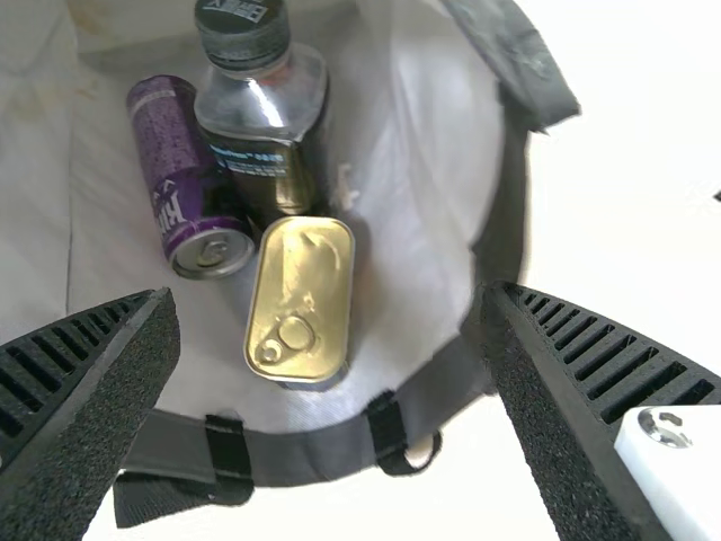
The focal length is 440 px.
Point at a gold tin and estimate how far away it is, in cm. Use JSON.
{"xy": [303, 296], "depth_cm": 24.8}
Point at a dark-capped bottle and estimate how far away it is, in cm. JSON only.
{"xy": [266, 114], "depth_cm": 19.8}
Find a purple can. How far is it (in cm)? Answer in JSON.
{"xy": [183, 169], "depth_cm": 27.7}
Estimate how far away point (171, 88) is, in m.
0.316
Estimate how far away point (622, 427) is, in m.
0.063
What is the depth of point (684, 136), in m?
0.322
